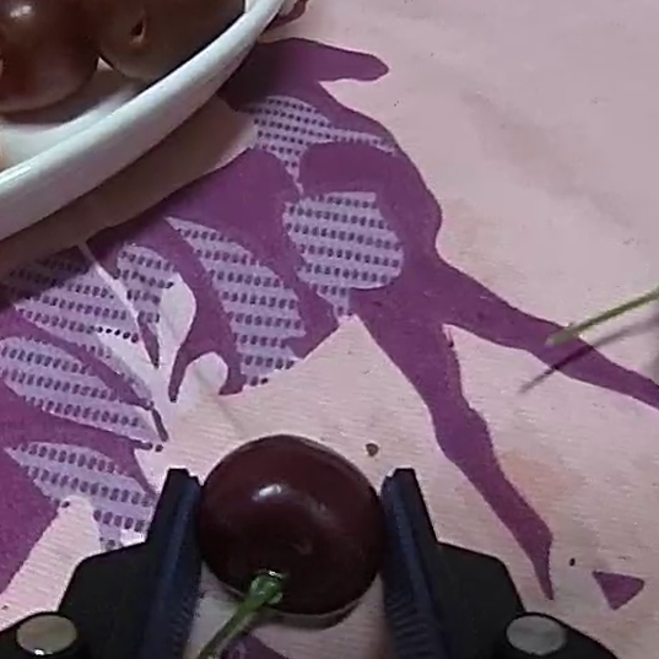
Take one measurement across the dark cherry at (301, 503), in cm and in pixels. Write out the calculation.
True size: about 2.1 cm
Opposite edges: (269, 572), (328, 448)
Apparent size = sqrt((328 - 269)^2 + (572 - 448)^2) = 137 px
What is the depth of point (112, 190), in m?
0.180
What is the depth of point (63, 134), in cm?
19.0
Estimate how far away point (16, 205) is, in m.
0.143
